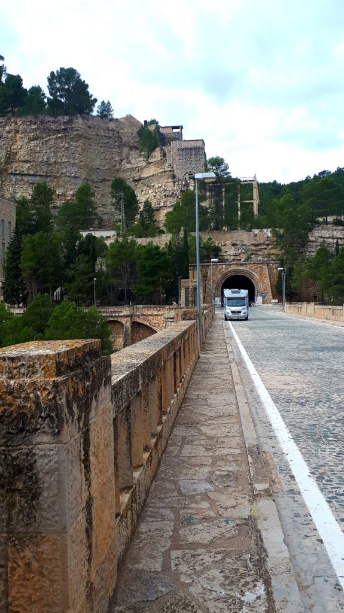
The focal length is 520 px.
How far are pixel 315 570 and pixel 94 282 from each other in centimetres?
6978

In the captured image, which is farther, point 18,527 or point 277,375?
point 277,375

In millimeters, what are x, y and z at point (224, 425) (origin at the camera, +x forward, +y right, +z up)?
(6711, 671, -1531)

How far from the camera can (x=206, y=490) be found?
14.6 ft

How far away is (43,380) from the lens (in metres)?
1.99

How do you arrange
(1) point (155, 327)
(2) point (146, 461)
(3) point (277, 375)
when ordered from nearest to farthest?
(2) point (146, 461), (3) point (277, 375), (1) point (155, 327)

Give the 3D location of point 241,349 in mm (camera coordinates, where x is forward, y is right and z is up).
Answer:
(17109, 2301, -1406)

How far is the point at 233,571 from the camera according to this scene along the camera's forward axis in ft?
10.4

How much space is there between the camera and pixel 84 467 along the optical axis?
2.26m

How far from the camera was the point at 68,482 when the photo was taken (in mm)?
2039

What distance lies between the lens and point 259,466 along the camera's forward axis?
5004mm

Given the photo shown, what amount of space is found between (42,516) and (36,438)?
0.30 meters

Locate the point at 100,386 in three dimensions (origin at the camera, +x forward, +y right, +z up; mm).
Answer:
(2520, -348, -387)

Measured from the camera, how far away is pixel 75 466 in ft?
7.02

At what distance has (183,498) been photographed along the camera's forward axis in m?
4.30

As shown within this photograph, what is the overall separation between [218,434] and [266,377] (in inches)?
196

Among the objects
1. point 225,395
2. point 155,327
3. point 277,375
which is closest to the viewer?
point 225,395

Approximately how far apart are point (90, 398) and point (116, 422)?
891 mm

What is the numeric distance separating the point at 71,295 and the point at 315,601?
70298mm

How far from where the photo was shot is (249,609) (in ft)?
9.16

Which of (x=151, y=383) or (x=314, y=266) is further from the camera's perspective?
(x=314, y=266)

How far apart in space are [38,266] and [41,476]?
241ft

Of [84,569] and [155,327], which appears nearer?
[84,569]
